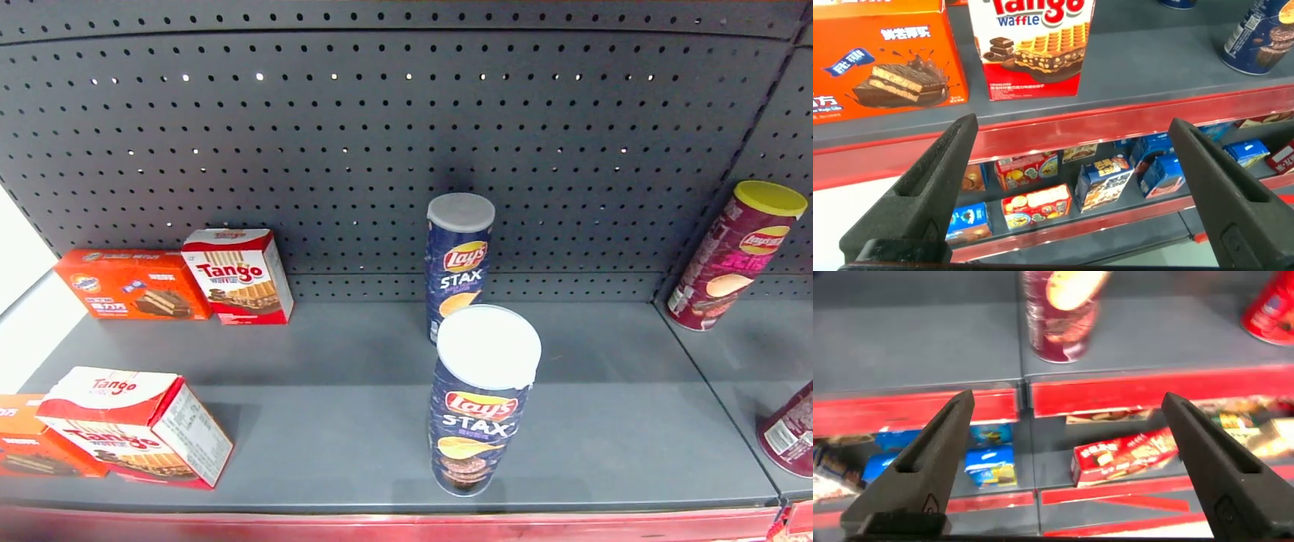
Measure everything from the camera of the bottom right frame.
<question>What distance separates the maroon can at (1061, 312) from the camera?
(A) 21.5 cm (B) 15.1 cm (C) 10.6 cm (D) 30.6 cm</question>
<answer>(A)</answer>
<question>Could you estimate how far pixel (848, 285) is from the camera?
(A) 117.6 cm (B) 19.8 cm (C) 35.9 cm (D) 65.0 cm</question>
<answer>(C)</answer>
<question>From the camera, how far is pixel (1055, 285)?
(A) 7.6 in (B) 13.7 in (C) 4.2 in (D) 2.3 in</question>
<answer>(A)</answer>
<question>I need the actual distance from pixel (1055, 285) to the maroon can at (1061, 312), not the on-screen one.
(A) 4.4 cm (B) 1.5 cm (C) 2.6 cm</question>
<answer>(C)</answer>
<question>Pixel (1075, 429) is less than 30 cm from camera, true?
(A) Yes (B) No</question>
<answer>(B)</answer>
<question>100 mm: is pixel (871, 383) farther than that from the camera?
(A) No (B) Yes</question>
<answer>(B)</answer>
